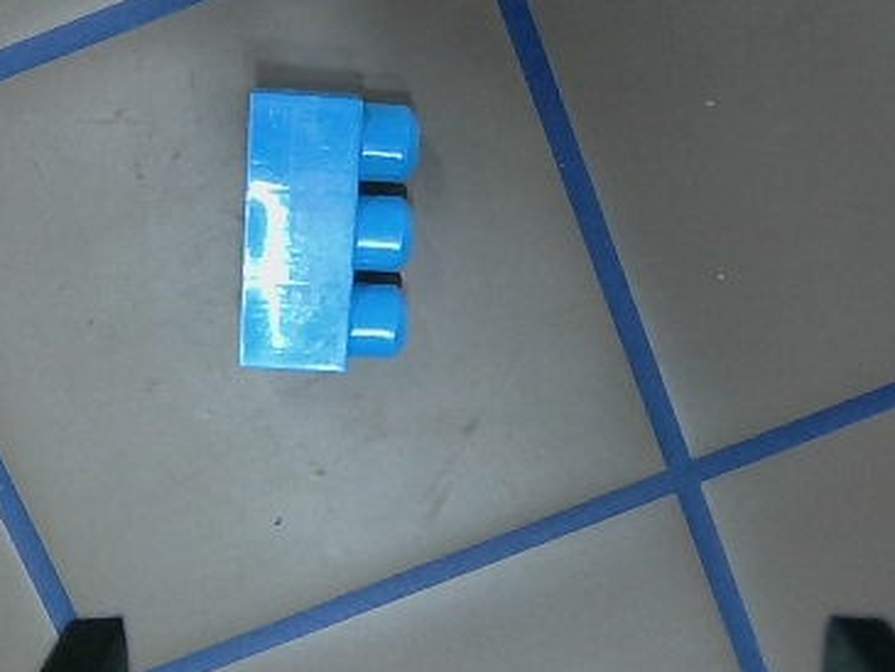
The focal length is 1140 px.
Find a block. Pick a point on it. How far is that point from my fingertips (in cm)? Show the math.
Where the fingertips would meet: at (482, 638), depth: about 16.0 cm
Block: at (324, 231), depth: about 38.2 cm
Forward = object depth - fingertip depth = 38.2 - 16.0 = 22.2 cm
Right of the fingertips: about -3.6 cm
Down from the fingertips: about -5.7 cm
Total distance = sqrt(forward^2 + right^2 + down^2) = sqrt(22.2^2 + (-3.6)^2 + (-5.7)^2) = 23.2 cm
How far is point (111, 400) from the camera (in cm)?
42.1
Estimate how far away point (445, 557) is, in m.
0.440
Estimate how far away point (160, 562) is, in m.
0.433
